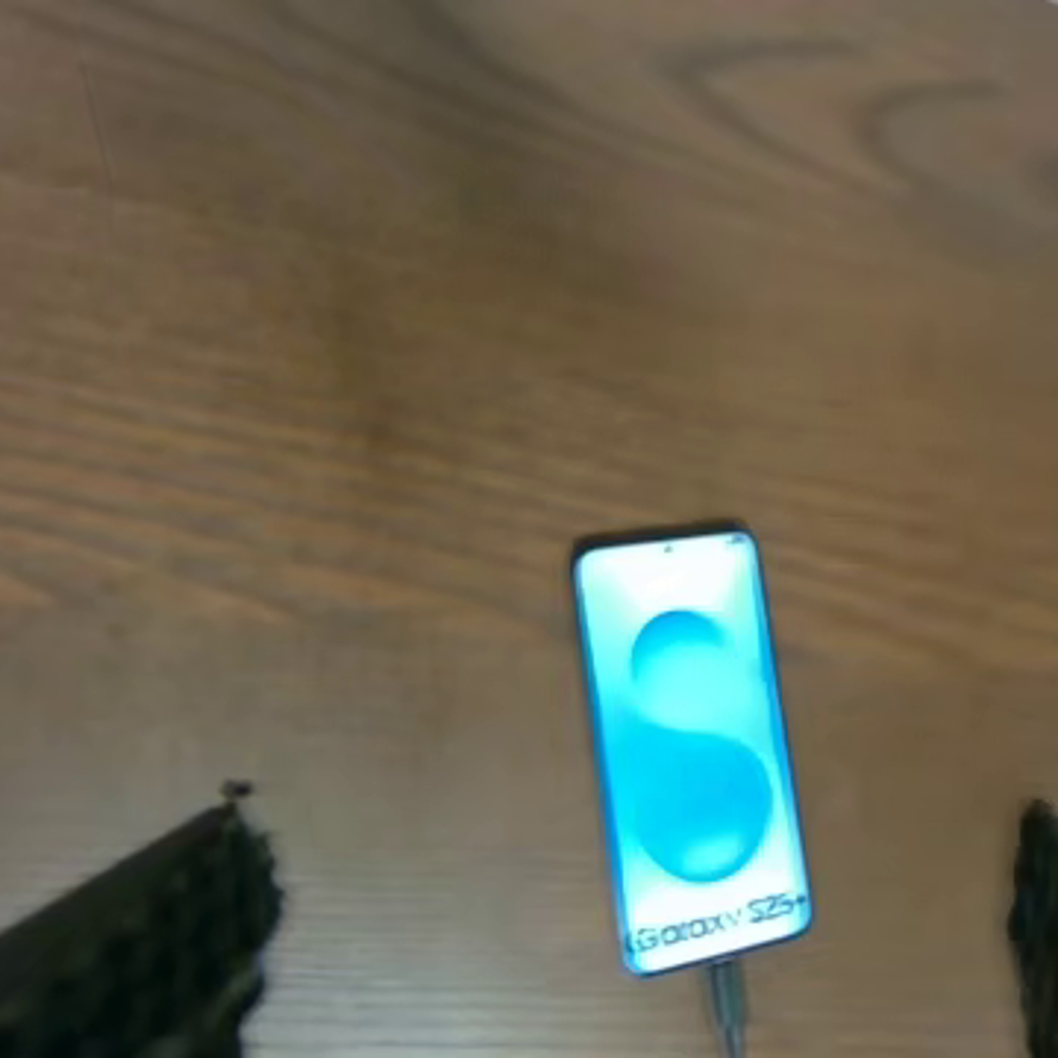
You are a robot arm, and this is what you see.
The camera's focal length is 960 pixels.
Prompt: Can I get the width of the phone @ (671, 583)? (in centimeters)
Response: Just about 7.2 centimeters.

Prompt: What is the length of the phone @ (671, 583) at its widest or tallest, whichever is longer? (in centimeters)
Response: I'd guess 16.1 centimeters.

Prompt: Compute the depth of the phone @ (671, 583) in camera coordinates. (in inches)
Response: Roughly 14.3 inches.

